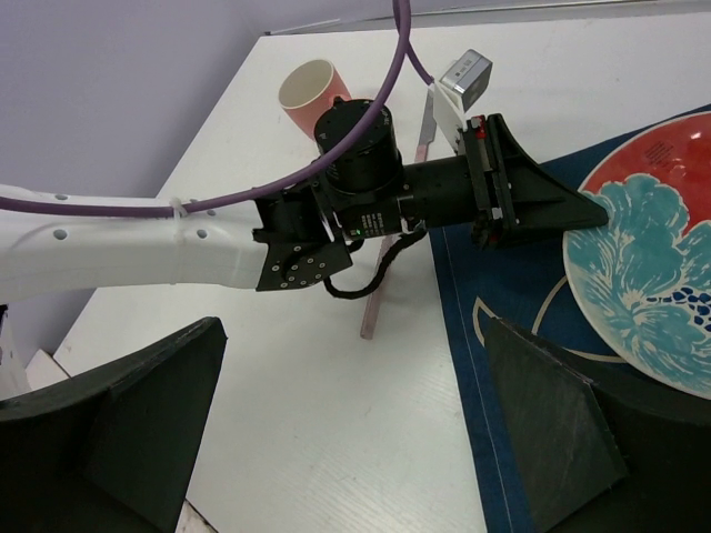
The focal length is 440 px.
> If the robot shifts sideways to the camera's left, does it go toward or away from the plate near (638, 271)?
away from
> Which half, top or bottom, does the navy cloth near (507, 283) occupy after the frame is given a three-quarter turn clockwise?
top
